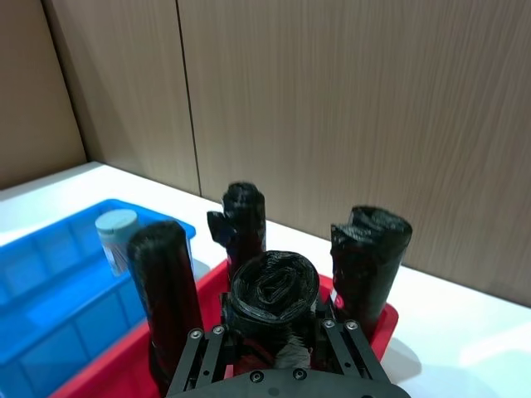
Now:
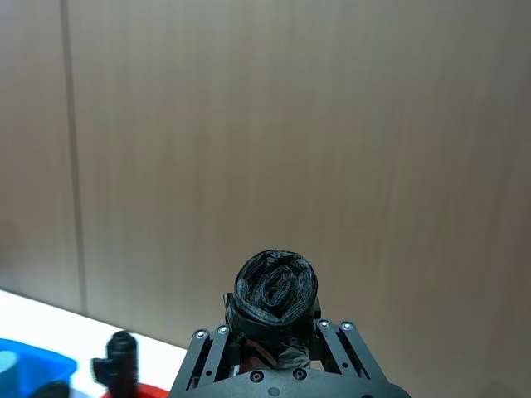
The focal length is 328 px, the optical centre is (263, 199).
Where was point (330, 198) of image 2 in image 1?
out of view
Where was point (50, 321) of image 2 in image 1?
[171, 200]
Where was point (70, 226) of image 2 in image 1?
[181, 96]
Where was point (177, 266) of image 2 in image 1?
[302, 132]
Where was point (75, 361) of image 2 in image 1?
[193, 227]
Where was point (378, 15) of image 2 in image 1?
out of view
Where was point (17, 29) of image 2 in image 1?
out of view
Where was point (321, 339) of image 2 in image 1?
on the gripper
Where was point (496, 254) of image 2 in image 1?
out of view
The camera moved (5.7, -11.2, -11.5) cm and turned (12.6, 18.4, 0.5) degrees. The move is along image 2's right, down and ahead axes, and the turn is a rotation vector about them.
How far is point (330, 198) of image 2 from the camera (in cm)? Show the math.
Match in image 1: out of view, so can't triangulate
Depth by eye ≈ 46.8 cm
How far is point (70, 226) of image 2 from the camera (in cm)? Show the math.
Match in image 1: (181, 96)
Lens distortion: small
Without the rotation = (181, 96) rotated by (-12.6, -18.4, -0.5) degrees = (61, 164)
Parallax in y = 164 - 226 = -62 px
Pixels from centre = 164 - 199 = -35 px
Depth = (focal length × move down - pixels from centre × move ahead) / parallax = (328 × (-11.2) - (-35) × (-11.5)) / (-62) = (-3673.6 - 402.5) / (-62) = -4076.1 / (-62) = 65.7 cm
